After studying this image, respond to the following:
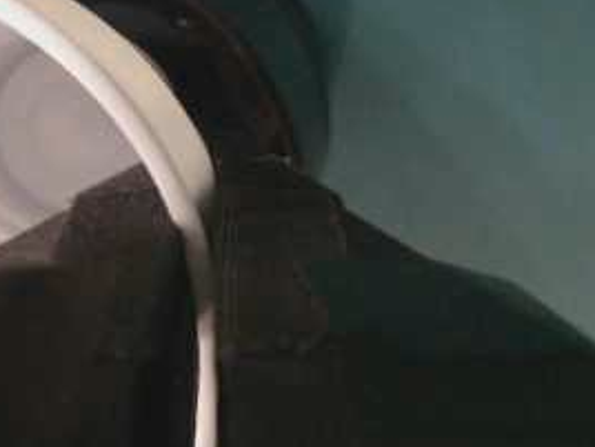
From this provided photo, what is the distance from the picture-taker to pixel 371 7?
236mm

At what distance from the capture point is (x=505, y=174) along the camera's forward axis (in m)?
0.243

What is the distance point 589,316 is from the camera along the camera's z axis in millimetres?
250

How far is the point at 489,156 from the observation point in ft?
0.796

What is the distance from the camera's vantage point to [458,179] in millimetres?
244
